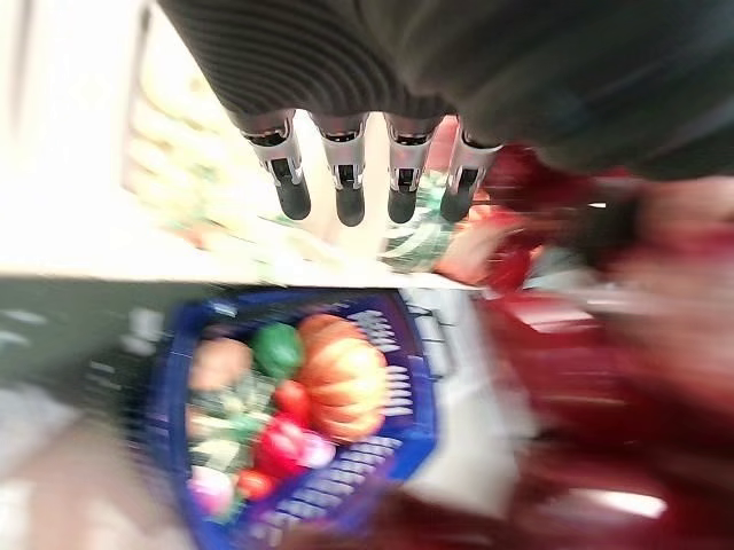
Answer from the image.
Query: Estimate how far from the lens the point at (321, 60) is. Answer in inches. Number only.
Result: 2.5
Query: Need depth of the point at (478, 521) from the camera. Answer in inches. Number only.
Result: 5.3
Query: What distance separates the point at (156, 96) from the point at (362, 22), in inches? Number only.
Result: 14.0
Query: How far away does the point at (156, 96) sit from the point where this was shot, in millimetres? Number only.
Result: 319
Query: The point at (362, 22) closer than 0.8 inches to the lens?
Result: nope
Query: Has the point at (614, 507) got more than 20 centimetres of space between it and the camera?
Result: nope
